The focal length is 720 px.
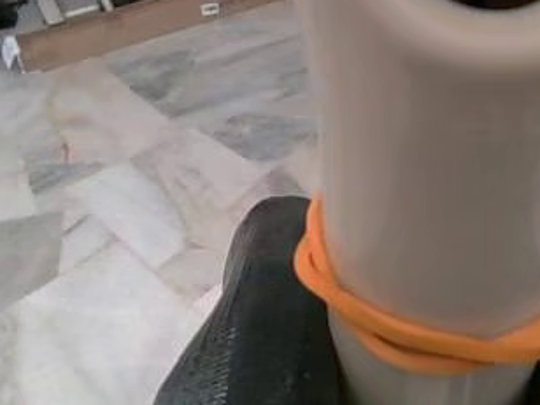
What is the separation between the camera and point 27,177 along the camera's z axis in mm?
1526

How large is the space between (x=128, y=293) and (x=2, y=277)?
24.7 centimetres

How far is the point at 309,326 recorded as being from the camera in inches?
2.76

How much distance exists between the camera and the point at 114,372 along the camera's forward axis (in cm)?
108.4

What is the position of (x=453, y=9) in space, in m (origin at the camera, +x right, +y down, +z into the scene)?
(0.018, -0.019, 0.070)

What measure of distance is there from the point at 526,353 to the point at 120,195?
4.565 ft

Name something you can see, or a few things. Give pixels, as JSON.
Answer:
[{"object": "orange rubber band", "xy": [447, 346]}, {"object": "broom handle", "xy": [451, 202]}]

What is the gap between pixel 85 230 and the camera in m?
1.356

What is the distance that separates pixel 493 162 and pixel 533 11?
0.017 m

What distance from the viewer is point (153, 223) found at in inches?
52.48

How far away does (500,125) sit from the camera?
7.4 centimetres

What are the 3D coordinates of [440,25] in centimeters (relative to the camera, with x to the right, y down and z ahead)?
(1.7, -1.8, 6.9)

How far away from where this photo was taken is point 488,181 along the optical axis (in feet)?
0.255

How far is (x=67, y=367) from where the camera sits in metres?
1.112
